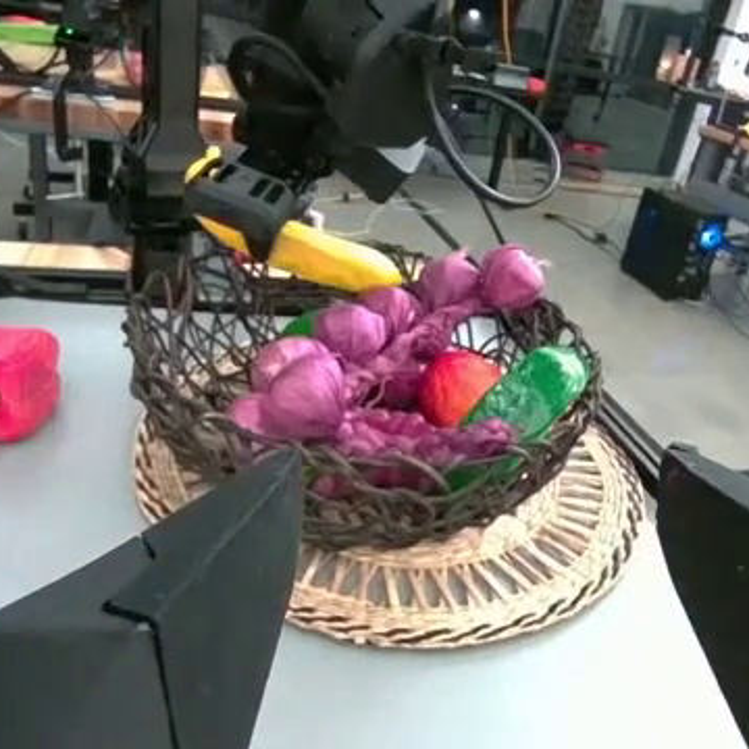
Is the basket @ (375, 450) right of the claw? no
Given the location of the basket @ (375, 450), what camera-frame translation (left/right, up/down, forward/back) would bring the red-orange fruit @ (458, 385) to it? Give it in centimeters. left 4.8 centimetres / down 3.0 centimetres / back 14.0 centimetres
